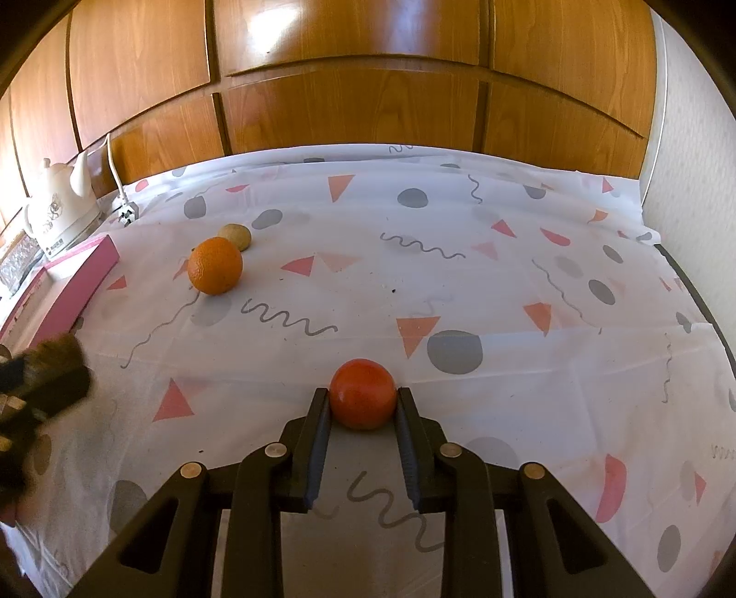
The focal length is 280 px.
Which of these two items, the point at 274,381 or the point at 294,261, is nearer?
the point at 274,381

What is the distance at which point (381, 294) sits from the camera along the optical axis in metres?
0.173

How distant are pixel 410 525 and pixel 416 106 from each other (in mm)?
437

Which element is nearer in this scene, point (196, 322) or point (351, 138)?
point (196, 322)

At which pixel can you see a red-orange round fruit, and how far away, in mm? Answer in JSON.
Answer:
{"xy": [364, 393], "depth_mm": 107}

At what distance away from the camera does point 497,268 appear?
19.0 cm

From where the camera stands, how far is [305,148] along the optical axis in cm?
34.1

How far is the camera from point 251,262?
20.0 cm

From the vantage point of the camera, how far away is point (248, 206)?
25.1cm

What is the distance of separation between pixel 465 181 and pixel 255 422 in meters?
0.266

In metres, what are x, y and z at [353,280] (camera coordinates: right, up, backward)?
(-0.005, 0.026, -0.182)

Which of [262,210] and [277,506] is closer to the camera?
[277,506]

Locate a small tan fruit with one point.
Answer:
(236, 236)

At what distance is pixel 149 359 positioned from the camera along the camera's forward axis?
0.444 ft

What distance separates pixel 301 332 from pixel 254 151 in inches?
14.03

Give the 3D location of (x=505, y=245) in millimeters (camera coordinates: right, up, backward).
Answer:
(121, 63, -210)

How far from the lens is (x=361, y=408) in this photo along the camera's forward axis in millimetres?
106

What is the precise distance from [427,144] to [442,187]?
0.163 meters

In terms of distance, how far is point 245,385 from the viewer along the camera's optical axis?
0.422ft
